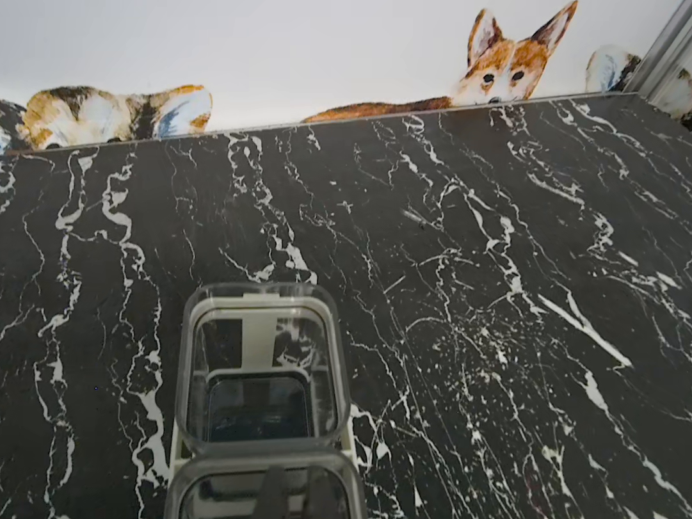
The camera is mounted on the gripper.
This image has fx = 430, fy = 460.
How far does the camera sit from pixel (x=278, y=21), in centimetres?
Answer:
44.2 centimetres
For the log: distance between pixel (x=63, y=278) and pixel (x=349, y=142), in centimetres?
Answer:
31.6 centimetres
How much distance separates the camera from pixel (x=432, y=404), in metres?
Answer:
0.318 metres
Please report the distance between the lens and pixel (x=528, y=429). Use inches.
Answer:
12.6 inches
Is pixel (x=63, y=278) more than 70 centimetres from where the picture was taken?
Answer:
no
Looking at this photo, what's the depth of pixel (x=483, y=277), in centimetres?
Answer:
39.9 centimetres
